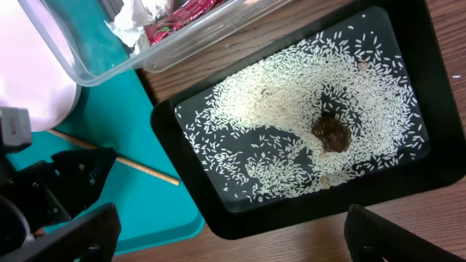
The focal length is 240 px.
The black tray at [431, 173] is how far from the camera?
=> 9.6 in
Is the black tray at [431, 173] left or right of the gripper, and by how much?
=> 8.2 in right
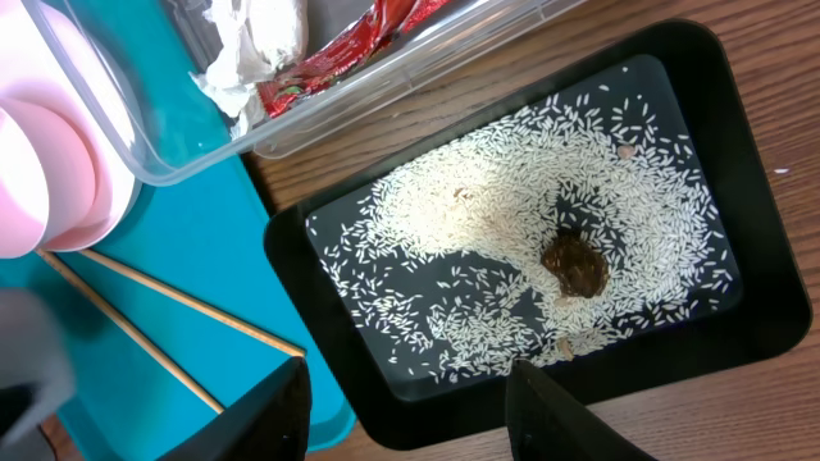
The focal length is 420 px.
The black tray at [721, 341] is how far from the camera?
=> 10.0 in
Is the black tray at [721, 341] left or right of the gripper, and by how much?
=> 7.6 in right
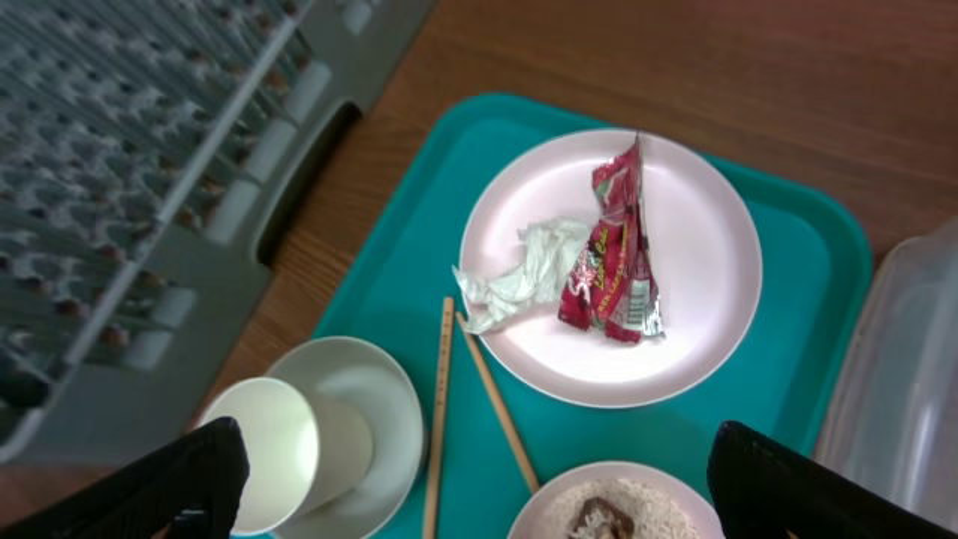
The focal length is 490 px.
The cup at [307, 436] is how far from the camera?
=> 9.7 in
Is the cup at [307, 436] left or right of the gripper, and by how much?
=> 3.4 in left
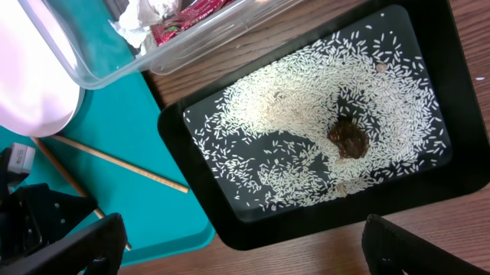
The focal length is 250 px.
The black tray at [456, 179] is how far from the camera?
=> 9.5 in
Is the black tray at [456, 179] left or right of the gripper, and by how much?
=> 8.3 in right
